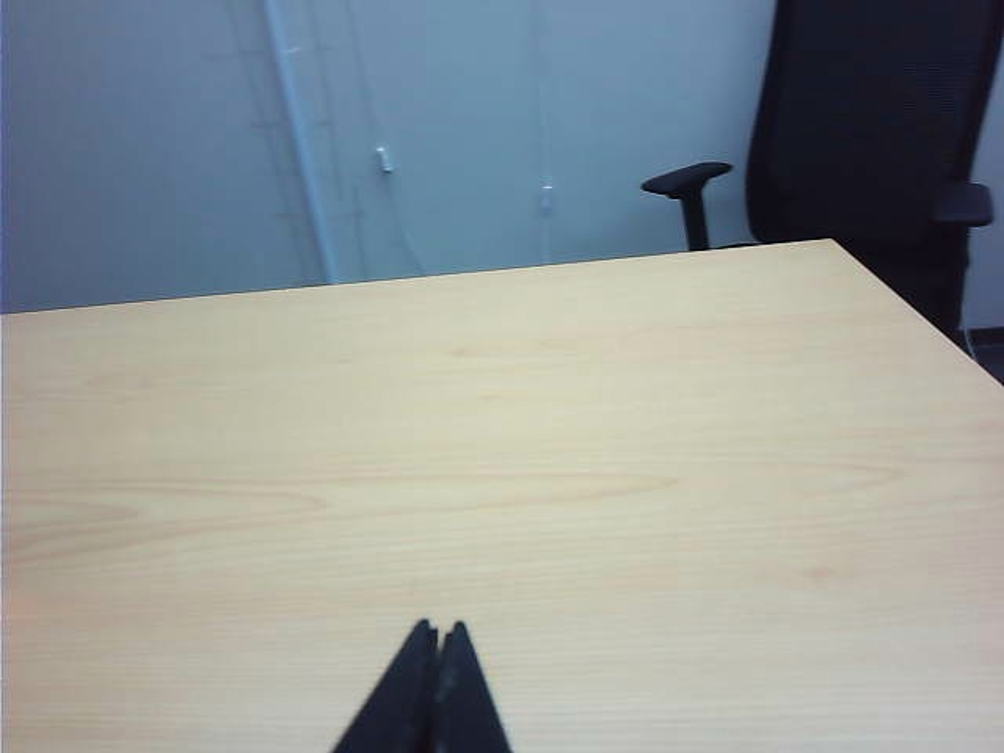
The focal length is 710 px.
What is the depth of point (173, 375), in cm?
57.8
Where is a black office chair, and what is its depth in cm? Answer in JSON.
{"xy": [871, 141], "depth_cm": 134.1}
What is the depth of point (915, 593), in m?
0.299
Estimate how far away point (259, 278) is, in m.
1.908
